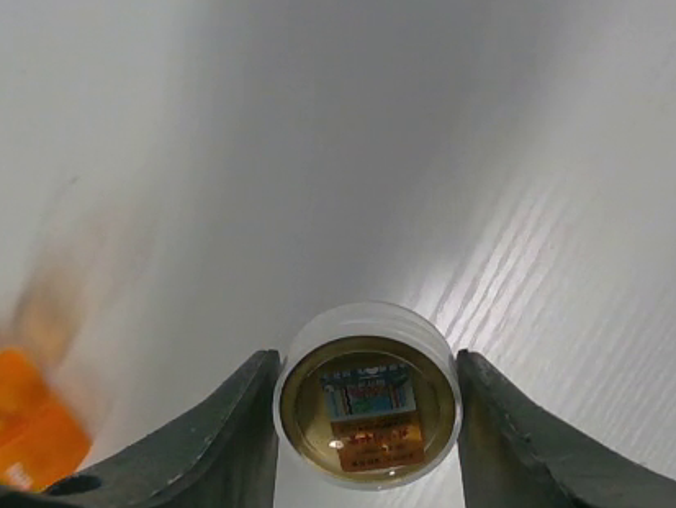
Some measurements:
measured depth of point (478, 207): 23.3 cm
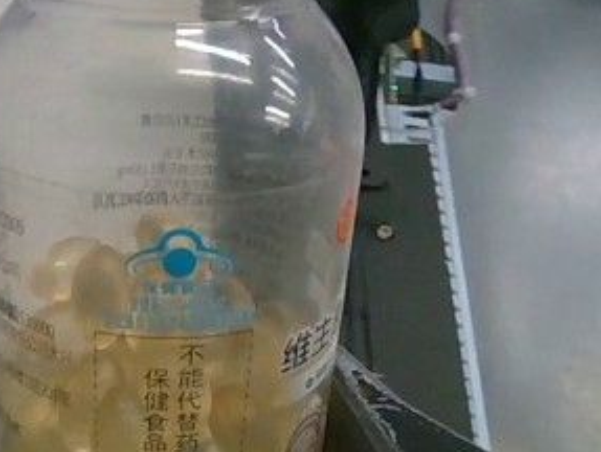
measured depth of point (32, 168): 9.0 cm
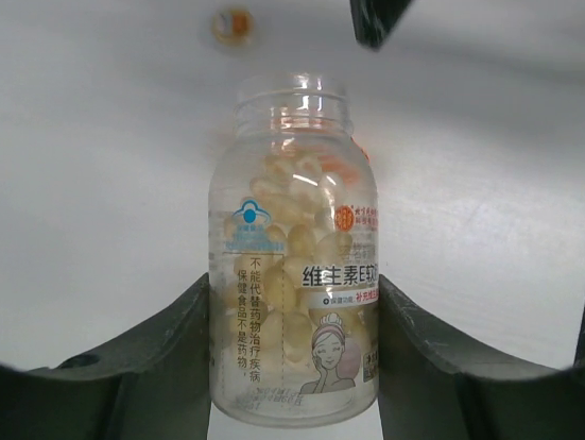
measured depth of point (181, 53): 37.0 cm
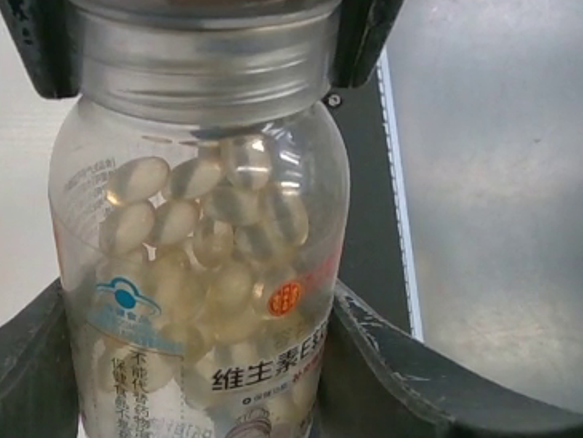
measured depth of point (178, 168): 8.6 cm
